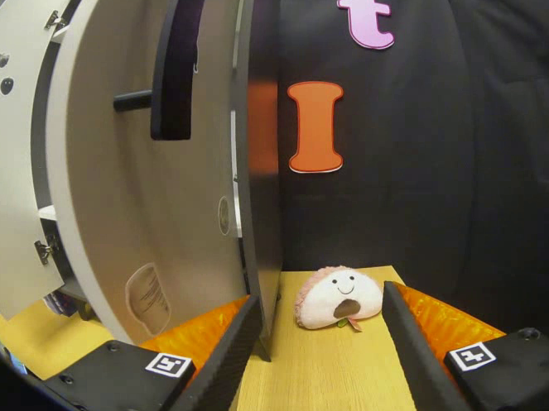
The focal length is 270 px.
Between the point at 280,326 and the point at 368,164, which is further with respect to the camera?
the point at 368,164

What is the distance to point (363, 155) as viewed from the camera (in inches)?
28.38

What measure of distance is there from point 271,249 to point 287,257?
0.358m

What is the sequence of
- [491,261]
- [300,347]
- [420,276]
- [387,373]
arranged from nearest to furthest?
[387,373] → [300,347] → [491,261] → [420,276]

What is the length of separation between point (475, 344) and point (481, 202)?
0.850m

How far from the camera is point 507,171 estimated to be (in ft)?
1.814

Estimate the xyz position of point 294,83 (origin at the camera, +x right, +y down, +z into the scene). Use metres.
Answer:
(0.049, -0.402, 0.687)

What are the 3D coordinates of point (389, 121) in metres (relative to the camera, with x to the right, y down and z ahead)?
(0.337, -0.279, 0.688)

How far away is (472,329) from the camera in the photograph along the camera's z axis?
0.074 meters

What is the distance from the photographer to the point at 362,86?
672 mm

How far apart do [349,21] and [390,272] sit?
0.938 m

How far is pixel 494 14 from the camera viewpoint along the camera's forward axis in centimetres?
39.6

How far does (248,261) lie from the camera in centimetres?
34.0

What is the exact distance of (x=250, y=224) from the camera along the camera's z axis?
12.75 inches

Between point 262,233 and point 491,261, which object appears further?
point 491,261

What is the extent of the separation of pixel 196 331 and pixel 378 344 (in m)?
0.498

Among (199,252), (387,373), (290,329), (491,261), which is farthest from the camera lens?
(491,261)

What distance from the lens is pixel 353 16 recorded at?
2.007ft

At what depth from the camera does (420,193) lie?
2.384ft

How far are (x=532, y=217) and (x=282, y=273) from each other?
31.60 inches

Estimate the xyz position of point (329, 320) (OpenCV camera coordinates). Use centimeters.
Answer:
(11.0, 29.0, 52.1)

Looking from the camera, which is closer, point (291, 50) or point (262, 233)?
point (262, 233)

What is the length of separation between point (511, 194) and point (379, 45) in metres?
0.675
